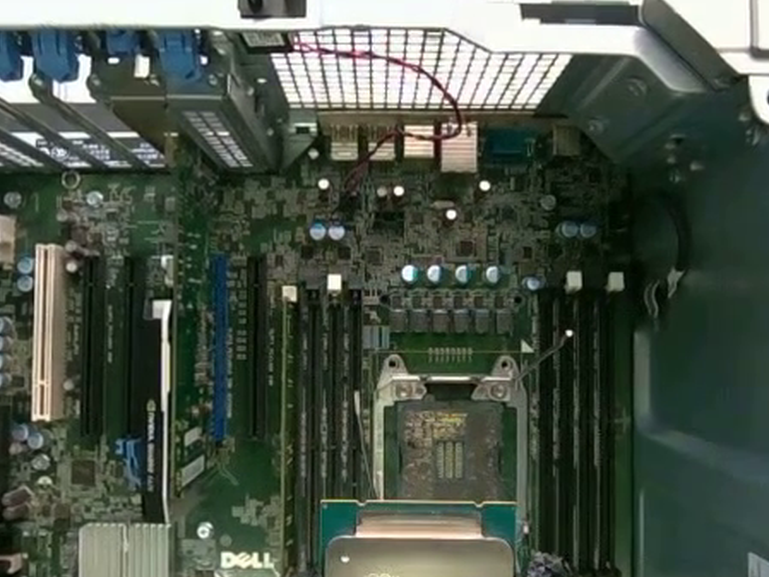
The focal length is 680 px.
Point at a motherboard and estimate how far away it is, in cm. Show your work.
Pixel: (226, 351)
Edge pixels: (12, 433), (629, 371)
Apparent span = sqrt((629 - 12)^2 + (433 - 371)^2) = 620 px
Physical span: about 30.5 cm
Depth = focal length * physical span / apparent span = 680 * 30.5 / 620 = 33.5 cm
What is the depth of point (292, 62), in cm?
25.3
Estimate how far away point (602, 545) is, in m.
0.332
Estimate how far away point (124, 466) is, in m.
0.334
